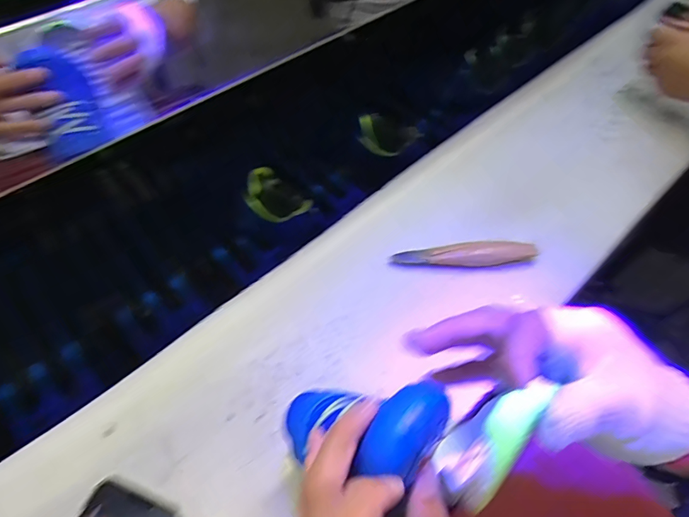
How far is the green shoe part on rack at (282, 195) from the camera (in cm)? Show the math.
Edge pixels: (249, 172), (302, 213)
True size ≈ 8.9 cm
Size in the image = √((302 − 249)² + (213 − 172)²) = 67 px
Focal length ≈ 450 px
Distance from the camera = focal length × true size / size in the image = 450 × 8.9 / 67 = 59.8 cm
